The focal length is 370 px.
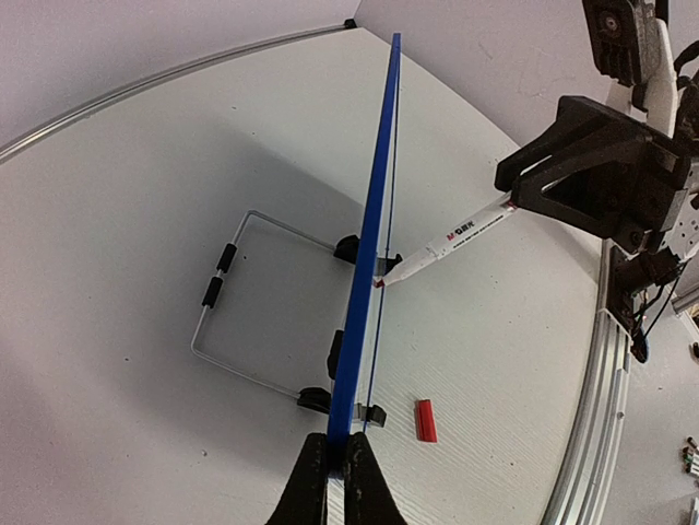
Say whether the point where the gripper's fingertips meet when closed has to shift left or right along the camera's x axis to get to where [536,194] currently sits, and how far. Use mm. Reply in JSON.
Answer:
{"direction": "right", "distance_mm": 97}

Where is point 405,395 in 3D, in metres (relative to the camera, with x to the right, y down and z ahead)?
(0.062, 0.131, 0.329)

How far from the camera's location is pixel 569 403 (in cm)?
39.7

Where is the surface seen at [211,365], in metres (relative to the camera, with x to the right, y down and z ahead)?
(-0.105, 0.090, 0.282)

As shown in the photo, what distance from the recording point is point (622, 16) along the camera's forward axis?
11.9cm

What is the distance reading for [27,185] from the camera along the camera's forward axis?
290 mm

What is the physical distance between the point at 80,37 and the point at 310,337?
433 mm

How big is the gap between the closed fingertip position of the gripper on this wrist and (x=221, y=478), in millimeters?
206

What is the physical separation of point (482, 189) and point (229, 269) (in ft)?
1.34

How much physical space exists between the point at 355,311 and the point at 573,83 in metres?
0.74

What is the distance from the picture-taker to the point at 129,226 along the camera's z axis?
0.32 m

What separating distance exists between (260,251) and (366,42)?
1.908ft

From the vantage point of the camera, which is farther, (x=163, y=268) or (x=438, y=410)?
(x=438, y=410)

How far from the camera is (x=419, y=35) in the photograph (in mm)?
715

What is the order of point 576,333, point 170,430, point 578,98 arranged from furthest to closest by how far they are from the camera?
point 576,333, point 170,430, point 578,98

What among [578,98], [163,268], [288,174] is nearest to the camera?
[578,98]

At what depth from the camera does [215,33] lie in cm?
49.4

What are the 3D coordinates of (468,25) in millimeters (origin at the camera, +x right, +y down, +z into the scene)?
(266, -477, 641)

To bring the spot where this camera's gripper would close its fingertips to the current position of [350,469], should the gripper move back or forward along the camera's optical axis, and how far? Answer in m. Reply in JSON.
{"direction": "back", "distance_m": 0.021}

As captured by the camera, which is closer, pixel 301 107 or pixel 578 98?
pixel 578 98

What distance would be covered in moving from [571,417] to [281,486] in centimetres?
37.2

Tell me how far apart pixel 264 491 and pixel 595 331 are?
20.77 inches

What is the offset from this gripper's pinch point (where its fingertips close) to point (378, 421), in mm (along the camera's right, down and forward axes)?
(33, 90, 203)

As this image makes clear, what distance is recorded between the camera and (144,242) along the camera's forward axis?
0.31 metres

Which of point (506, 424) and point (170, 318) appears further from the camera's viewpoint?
point (506, 424)

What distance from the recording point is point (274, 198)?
1.291 ft

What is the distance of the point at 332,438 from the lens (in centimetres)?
8.5
